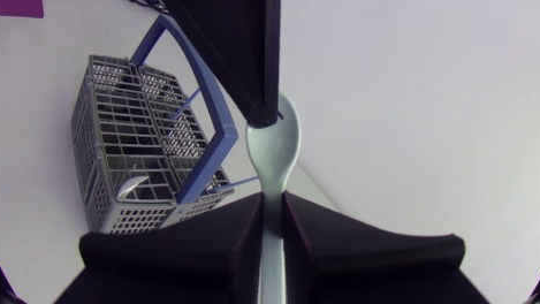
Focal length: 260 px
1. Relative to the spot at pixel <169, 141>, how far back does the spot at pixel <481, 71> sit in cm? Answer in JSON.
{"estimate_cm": 21.3}
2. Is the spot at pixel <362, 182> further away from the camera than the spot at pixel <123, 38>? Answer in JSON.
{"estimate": true}
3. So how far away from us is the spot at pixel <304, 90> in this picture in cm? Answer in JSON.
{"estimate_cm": 72.7}
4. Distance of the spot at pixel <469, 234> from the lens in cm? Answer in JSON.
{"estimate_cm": 57.8}
